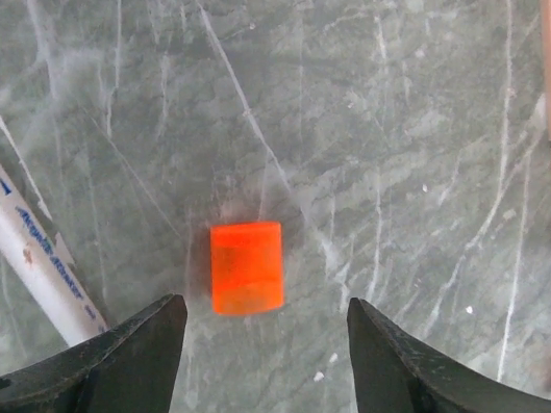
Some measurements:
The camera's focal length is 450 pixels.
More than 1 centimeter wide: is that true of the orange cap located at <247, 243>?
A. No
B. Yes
B
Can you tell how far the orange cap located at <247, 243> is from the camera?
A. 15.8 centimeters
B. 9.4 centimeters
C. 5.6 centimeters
A
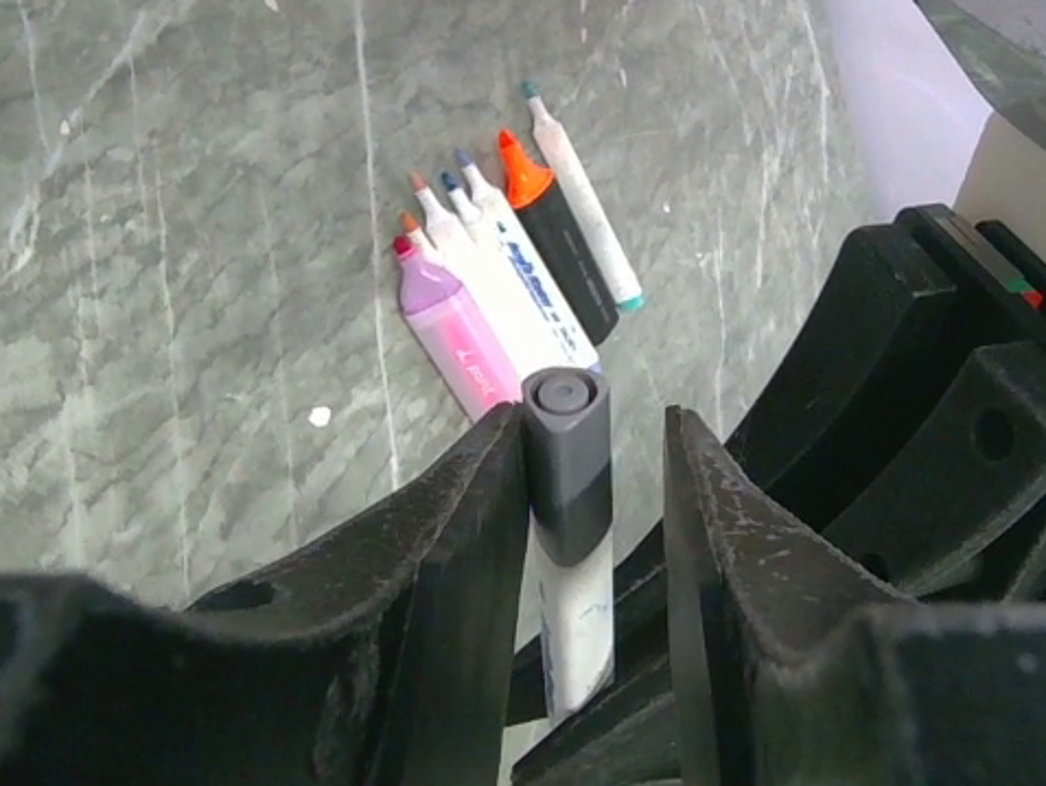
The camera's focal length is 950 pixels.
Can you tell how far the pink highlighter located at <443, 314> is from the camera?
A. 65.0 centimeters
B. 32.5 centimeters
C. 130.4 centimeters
B
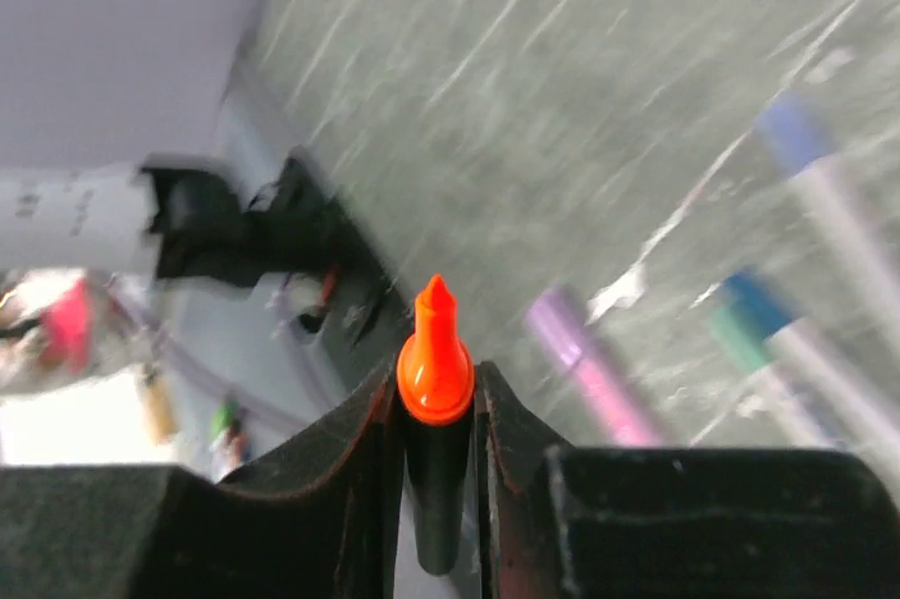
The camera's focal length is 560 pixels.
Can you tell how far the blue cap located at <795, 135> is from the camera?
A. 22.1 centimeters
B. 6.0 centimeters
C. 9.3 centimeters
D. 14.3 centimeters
A
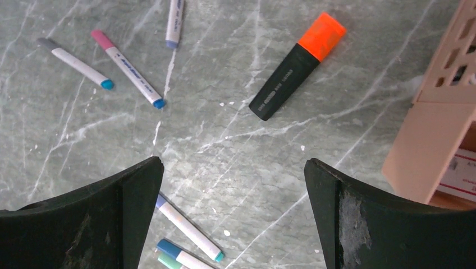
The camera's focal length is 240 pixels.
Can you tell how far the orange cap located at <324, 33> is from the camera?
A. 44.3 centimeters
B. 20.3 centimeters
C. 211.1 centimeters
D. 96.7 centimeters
B
